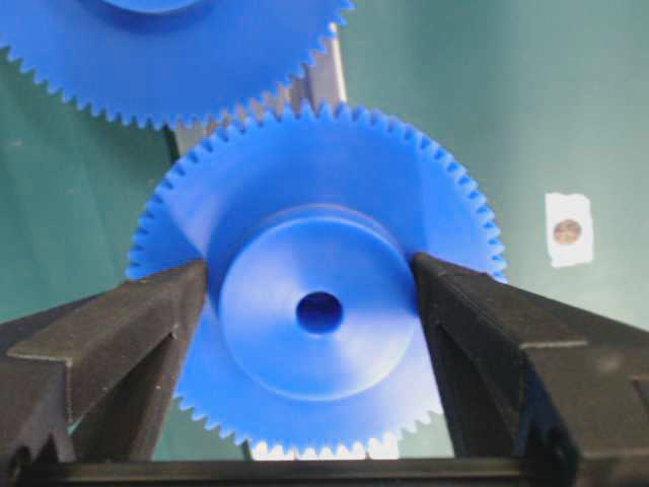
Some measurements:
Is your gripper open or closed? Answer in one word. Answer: Open
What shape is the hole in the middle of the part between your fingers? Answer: Round
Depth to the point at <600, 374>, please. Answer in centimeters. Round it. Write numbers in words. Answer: Nine centimetres.
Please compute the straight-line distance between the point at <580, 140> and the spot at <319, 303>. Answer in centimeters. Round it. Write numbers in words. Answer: Seventeen centimetres.
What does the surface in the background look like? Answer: A plain green surface
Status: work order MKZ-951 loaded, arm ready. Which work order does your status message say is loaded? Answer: MKZ-951
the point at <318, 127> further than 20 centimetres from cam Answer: No.
